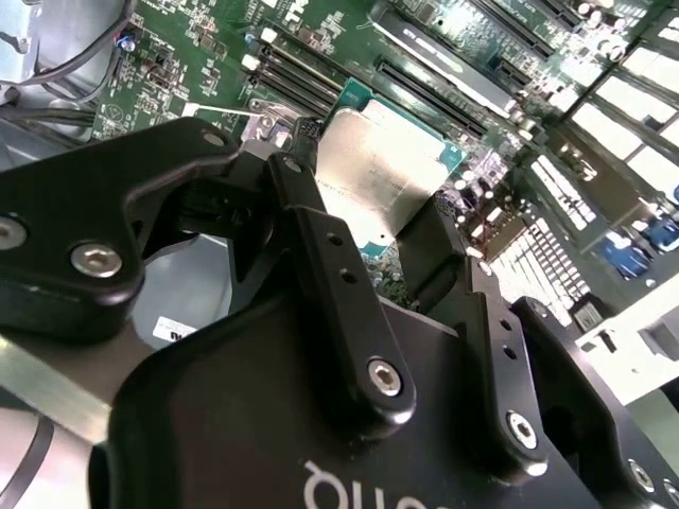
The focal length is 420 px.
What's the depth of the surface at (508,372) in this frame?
Maybe 86mm.
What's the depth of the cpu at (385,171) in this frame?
Maybe 146mm.
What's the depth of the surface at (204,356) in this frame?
Maybe 63mm.
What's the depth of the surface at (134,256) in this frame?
Maybe 66mm.
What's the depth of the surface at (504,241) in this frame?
Maybe 329mm.
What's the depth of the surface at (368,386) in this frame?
Maybe 63mm.
